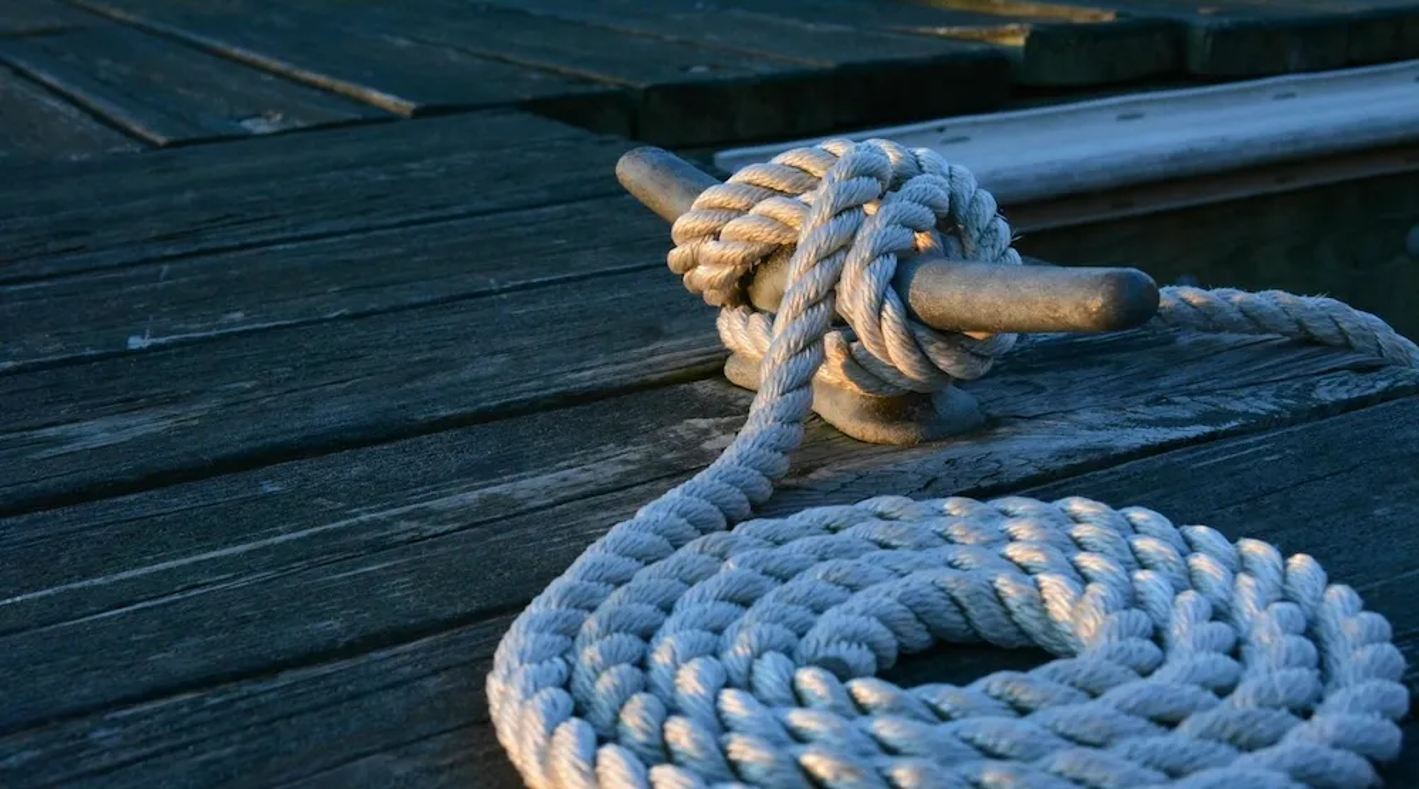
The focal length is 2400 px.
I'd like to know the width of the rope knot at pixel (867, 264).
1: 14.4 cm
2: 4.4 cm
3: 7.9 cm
1
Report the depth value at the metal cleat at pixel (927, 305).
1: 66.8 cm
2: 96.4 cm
2
